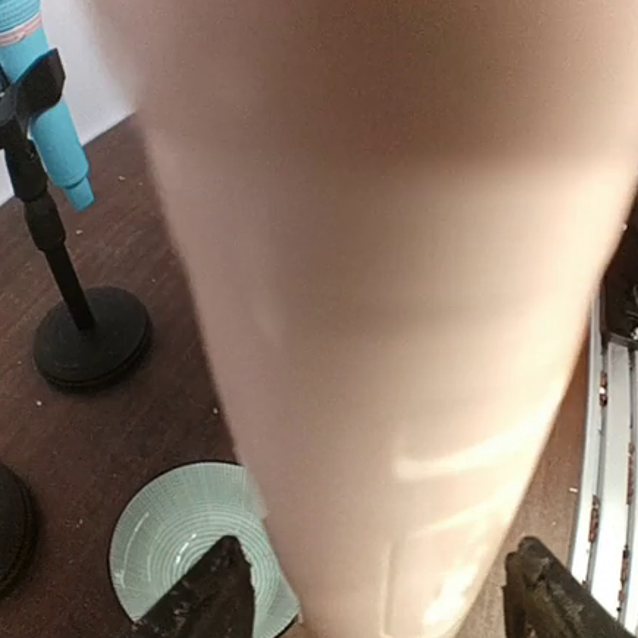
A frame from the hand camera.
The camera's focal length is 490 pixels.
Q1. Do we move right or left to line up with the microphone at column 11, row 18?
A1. Left

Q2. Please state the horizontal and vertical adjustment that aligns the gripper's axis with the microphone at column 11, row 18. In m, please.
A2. Left: 0.206 m, then up: 0.155 m

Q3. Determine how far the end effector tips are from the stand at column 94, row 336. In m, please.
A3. 0.353 m

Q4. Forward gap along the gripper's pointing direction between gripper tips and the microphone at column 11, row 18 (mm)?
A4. 176 mm

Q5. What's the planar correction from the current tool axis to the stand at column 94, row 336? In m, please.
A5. Left: 0.232 m, then down: 0.083 m

